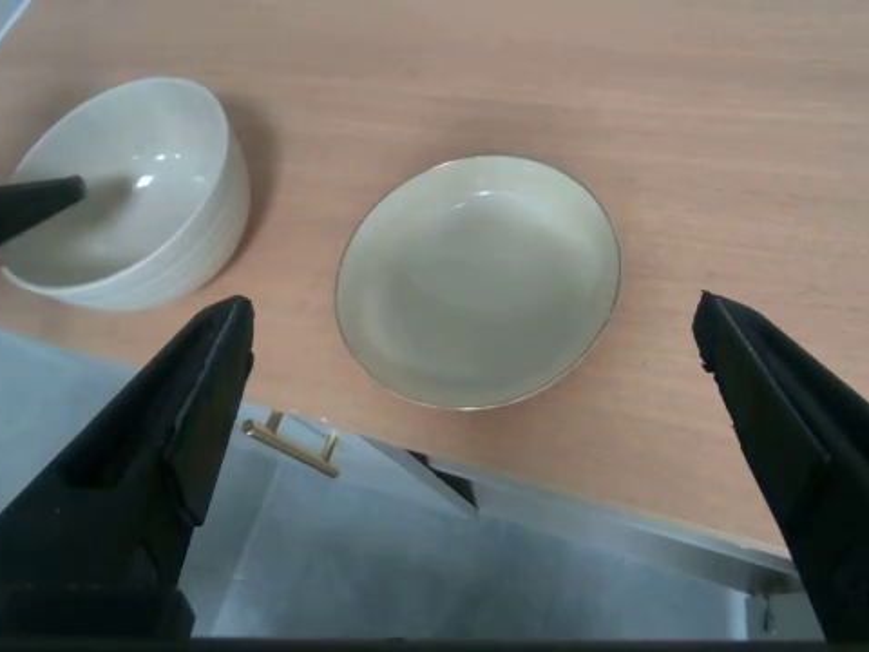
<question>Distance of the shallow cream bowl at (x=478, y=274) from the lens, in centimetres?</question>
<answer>Roughly 30.3 cm.</answer>
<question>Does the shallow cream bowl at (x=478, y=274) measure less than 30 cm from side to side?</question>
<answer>yes</answer>
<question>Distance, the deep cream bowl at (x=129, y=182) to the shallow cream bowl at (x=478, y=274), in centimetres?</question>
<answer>Roughly 24.4 cm.</answer>
